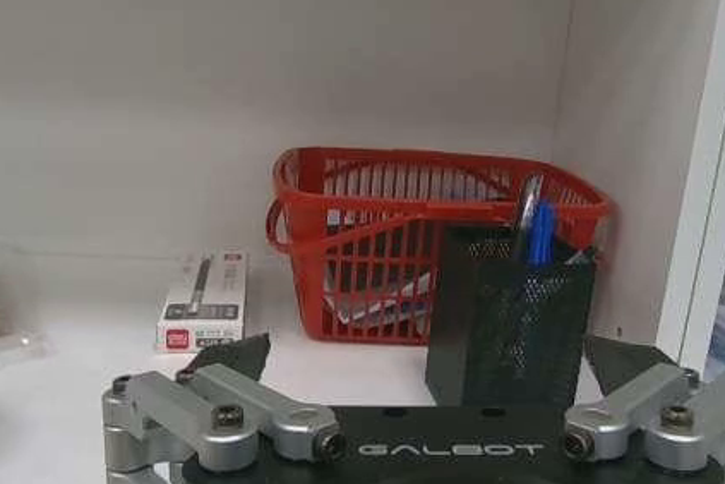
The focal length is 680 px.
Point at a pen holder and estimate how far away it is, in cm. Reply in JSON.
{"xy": [508, 330], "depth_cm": 37.6}
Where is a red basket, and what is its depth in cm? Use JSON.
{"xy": [365, 213], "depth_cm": 45.8}
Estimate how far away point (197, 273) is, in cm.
54.5
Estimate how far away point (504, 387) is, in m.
0.384
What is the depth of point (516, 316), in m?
0.375
